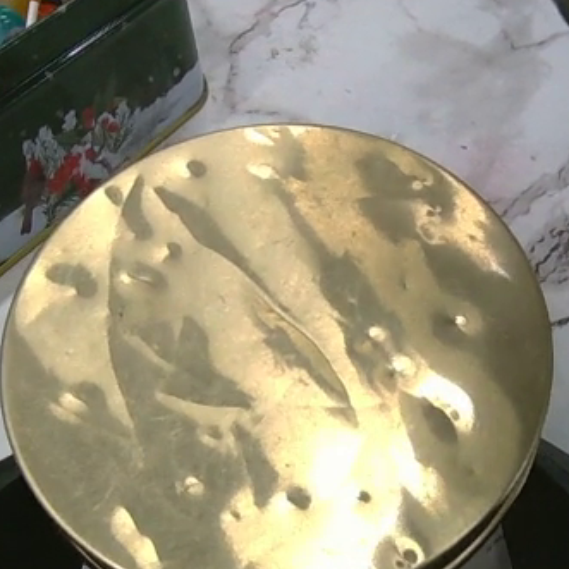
The width across the gold lid near (x=275, y=372) works out to 79 millimetres.
